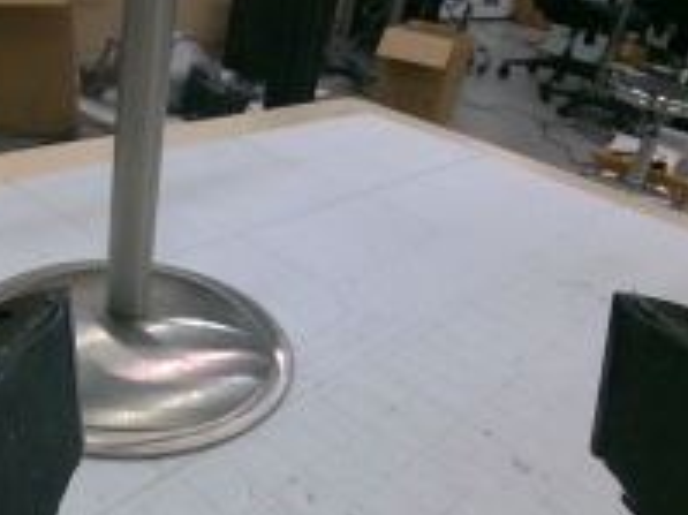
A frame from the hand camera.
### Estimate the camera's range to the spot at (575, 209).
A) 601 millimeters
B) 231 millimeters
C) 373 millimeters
A)

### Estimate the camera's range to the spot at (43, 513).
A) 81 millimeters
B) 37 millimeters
A)

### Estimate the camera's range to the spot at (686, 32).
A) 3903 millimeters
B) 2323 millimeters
A)

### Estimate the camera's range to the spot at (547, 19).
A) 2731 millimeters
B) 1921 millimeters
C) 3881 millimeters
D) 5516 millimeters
C)

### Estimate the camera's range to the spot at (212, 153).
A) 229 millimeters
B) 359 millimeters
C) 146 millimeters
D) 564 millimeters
D)

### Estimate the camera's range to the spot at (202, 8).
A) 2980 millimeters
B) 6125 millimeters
A)

